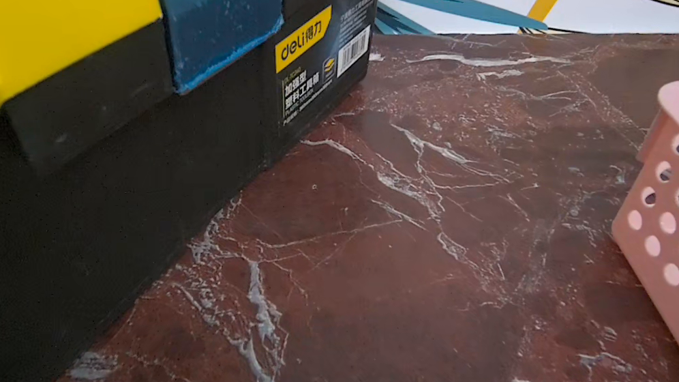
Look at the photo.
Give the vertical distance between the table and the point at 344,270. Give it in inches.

about 0.0 in

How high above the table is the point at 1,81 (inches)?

about 5.4 in

